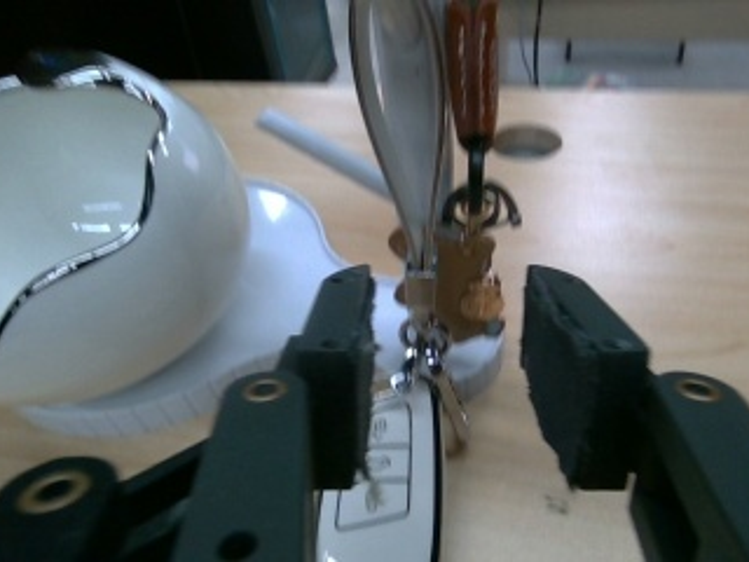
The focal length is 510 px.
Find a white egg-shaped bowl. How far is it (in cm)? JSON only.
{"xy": [80, 202], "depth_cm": 23.0}
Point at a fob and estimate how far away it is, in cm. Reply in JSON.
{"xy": [380, 518], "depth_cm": 15.2}
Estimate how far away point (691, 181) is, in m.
0.30
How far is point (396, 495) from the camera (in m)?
0.15
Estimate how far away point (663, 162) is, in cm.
31.4
